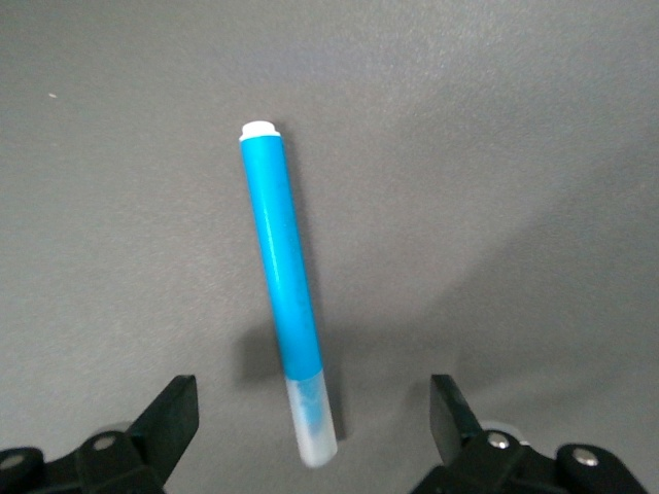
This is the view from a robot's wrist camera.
From one end to the other, the blue marker located at column 262, row 144 is roughly 13.7 centimeters.
For the blue marker located at column 262, row 144, the width is 1.5 centimeters.
